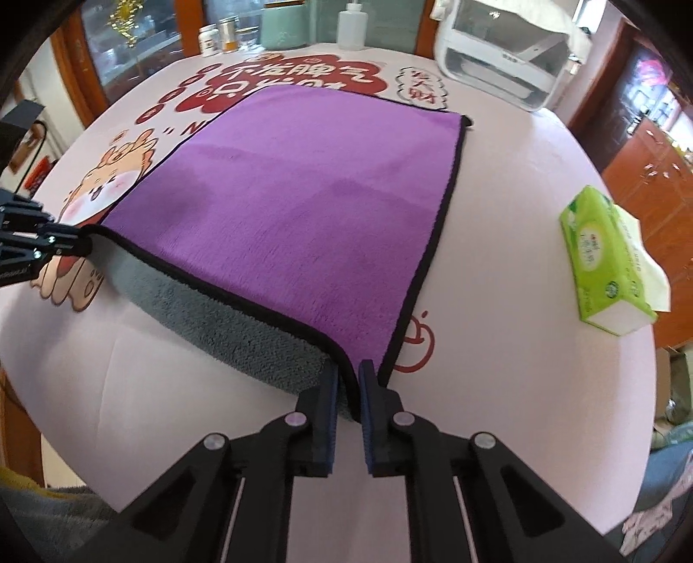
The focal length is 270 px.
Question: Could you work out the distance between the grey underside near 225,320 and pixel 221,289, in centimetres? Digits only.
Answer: 1.8

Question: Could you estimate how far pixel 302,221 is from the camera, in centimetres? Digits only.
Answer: 18.6

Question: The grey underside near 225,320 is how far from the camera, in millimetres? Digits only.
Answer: 138

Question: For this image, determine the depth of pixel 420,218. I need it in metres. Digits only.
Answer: 0.195

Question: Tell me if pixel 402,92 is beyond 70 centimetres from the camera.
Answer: No

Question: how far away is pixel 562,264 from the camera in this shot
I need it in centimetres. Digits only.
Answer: 19.9

